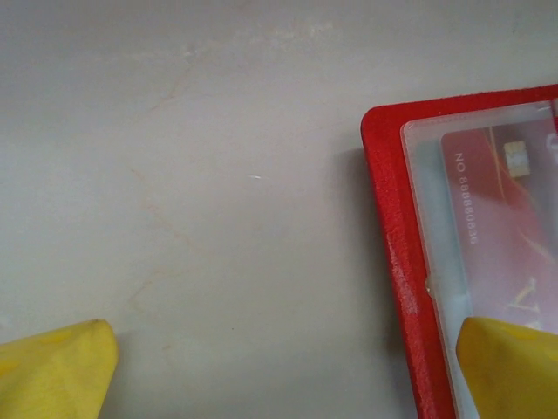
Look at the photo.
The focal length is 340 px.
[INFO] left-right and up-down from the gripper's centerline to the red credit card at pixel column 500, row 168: 6.5 centimeters right; 3.9 centimeters up
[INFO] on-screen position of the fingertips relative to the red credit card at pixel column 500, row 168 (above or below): below
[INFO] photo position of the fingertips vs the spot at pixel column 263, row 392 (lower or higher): higher
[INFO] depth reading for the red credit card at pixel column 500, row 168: 10.3 centimeters
